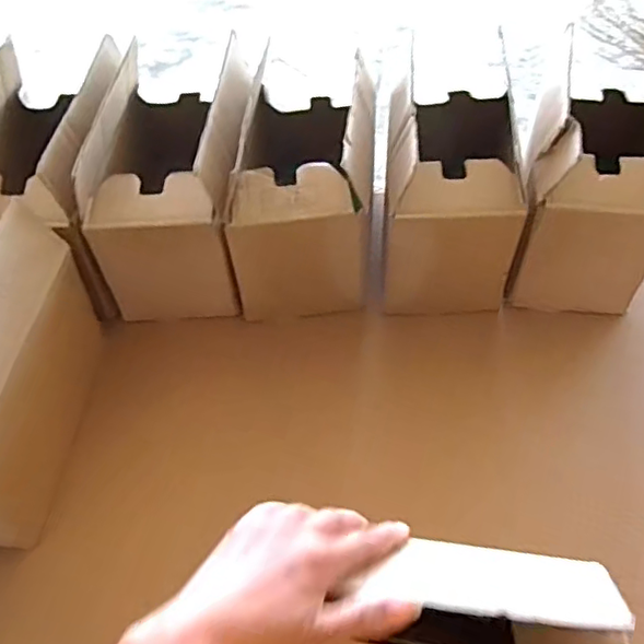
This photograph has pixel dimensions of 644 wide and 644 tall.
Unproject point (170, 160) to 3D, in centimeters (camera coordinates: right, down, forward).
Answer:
(-15.3, -16.4, 64.2)

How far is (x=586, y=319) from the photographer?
2.367 feet

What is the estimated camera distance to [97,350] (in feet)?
2.281

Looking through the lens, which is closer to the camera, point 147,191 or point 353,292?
point 147,191

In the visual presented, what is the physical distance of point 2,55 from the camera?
0.671 m

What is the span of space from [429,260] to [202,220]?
262 millimetres

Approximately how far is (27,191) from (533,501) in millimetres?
658

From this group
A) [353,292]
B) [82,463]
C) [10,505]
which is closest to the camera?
[10,505]

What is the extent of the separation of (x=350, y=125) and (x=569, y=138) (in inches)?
7.87

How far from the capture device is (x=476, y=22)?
2413 mm

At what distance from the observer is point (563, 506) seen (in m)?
0.815

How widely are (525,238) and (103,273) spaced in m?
0.441

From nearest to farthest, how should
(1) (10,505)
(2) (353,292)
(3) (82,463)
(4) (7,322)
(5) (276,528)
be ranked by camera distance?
1. (5) (276,528)
2. (4) (7,322)
3. (1) (10,505)
4. (3) (82,463)
5. (2) (353,292)

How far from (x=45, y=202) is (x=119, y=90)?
13.8 centimetres

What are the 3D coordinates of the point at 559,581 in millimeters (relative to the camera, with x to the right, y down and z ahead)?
(141, 153, 388)

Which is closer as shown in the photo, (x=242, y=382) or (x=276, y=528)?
(x=276, y=528)

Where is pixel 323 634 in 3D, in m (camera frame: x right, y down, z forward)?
(0.001, 0.161, 0.340)

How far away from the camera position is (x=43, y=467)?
24.39 inches

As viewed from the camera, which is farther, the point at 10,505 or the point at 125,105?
the point at 125,105

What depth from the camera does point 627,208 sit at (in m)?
0.591

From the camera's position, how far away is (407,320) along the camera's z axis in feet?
2.424

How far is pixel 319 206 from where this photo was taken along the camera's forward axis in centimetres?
61.0
